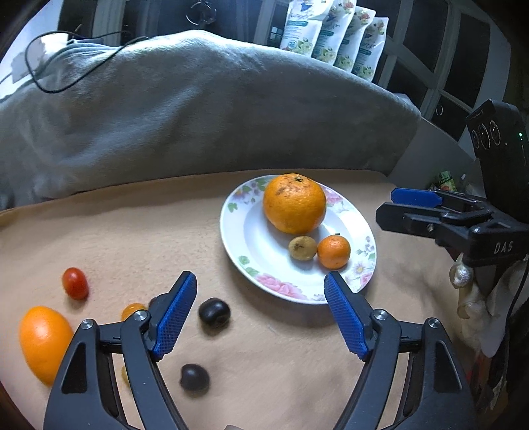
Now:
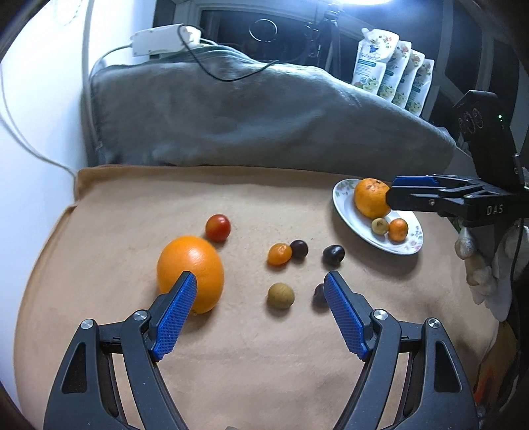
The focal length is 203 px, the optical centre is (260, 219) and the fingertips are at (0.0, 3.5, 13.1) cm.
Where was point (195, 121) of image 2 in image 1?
[51, 147]
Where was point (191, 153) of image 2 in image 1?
[59, 183]
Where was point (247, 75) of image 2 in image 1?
[90, 70]
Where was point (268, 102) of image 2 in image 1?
[123, 97]
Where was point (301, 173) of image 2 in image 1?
[187, 180]
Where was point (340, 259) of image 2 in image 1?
[221, 322]
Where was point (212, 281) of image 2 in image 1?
[50, 367]
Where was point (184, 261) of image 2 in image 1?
[31, 342]
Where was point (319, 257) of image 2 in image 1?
[196, 315]
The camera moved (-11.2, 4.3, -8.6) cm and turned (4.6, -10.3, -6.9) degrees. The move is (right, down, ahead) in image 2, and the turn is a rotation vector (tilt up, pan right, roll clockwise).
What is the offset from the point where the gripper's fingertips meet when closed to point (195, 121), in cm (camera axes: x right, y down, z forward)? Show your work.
Same point in image 1: (51, 147)
Lens distortion: too large to triangulate
Estimated depth ~ 26.6 cm
Right of the camera ~ -9.6 cm
Down from the camera ~ -14.5 cm
Offset = (right, down, depth) - fingertips = (-9.6, -14.5, 26.6) - (0.0, 3.5, 13.1) = (-9.6, -18.0, 13.5) cm
Between the fingers? no
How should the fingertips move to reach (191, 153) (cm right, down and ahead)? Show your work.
Same point in image 1: (59, 183)
Lens distortion: too large to triangulate
Estimated depth ~ 29.8 cm
Right of the camera ~ -11.0 cm
Down from the camera ~ -10.5 cm
Offset = (right, down, depth) - fingertips = (-11.0, -10.5, 29.8) - (0.0, 3.5, 13.1) = (-11.0, -14.0, 16.7) cm
Between the fingers? no
